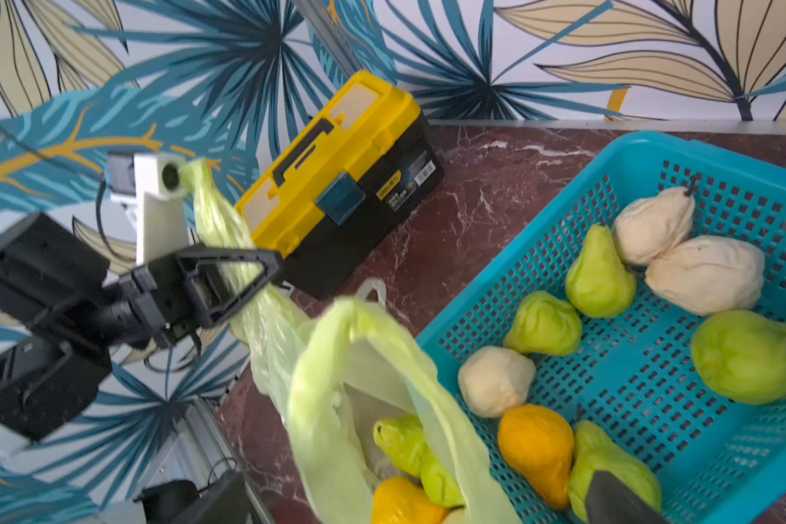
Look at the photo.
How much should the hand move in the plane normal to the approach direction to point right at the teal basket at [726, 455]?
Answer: To line the gripper up with the teal basket at [726, 455] in its own frame, it should move 9.6 in right and 5.7 in down.
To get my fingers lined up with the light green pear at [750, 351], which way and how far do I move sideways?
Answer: The TCP must translate sideways to align with the light green pear at [750, 351], by 10.2 in right.
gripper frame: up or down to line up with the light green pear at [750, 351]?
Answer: To aim directly at the light green pear at [750, 351], the end effector must shift, in its own frame, down.
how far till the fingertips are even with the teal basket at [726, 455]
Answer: The along-axis distance from the fingertips to the teal basket works out to 5.2 in.
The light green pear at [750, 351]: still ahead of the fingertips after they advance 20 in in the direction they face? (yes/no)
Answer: no
